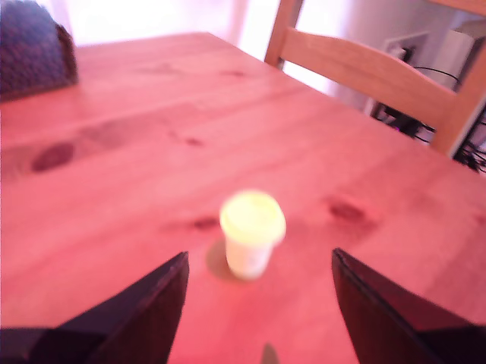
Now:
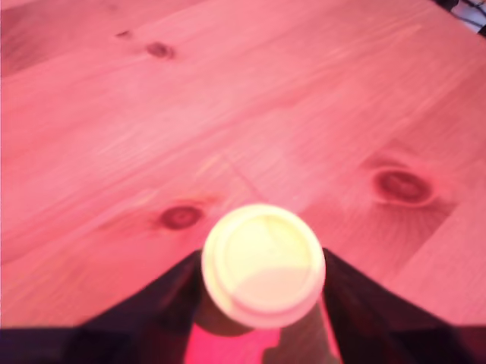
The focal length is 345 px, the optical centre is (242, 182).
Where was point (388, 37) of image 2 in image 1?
[337, 135]
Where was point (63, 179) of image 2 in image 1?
[137, 203]
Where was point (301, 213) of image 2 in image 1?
hidden
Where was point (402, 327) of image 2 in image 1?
on the gripper
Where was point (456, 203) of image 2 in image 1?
[382, 222]
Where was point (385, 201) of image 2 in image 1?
[334, 220]
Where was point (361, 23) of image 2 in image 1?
[319, 128]
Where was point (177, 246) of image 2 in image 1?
[203, 237]
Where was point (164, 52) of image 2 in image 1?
[195, 143]
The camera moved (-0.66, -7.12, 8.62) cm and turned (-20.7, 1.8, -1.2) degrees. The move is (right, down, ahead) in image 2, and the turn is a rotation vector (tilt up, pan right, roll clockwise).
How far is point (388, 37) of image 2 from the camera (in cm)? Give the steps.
Same point in image 1: (337, 135)
Lens distortion: small
With the camera's turn undone = (337, 135) rotated by (20.7, -1.8, 1.2) degrees = (339, -2)
Parallax in x = 339 - 388 = -49 px
Pixels from centre = 339 - 242 = 97 px
Depth = (focal length · move right - pixels from centre · move ahead) / parallax = (345 · (-0.66) - 97 · 8.62) / (-49) = (-227.7 - 836.14) / (-49) = -1063.84 / (-49) = 21.7 cm
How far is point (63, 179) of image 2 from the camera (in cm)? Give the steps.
Same point in image 1: (137, 203)
Lens distortion: small
With the camera's turn undone = (137, 203) rotated by (20.7, -1.8, 1.2) degrees = (121, 72)
Parallax in y = 72 - 179 = -107 px
Pixels from centre = 72 - 182 = -110 px
Depth = (focal length · move down - pixels from centre · move ahead) / parallax = (345 · (-7.12) - (-110) · 8.62) / (-107) = (-2456.4 - (-948.2)) / (-107) = -1508.2 / (-107) = 14.1 cm
